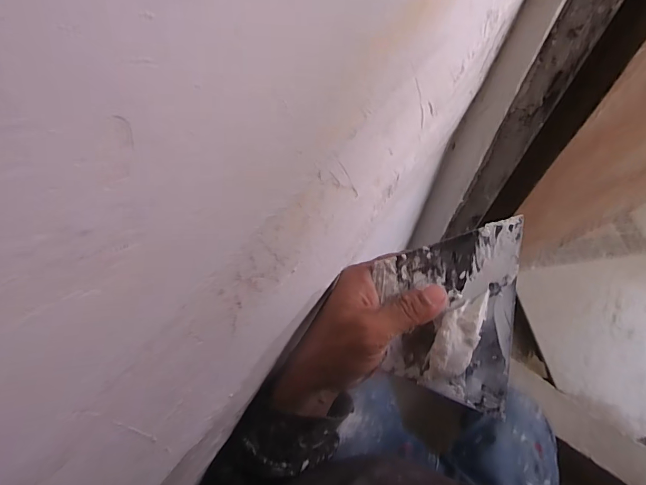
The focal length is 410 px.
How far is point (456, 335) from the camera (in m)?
0.281
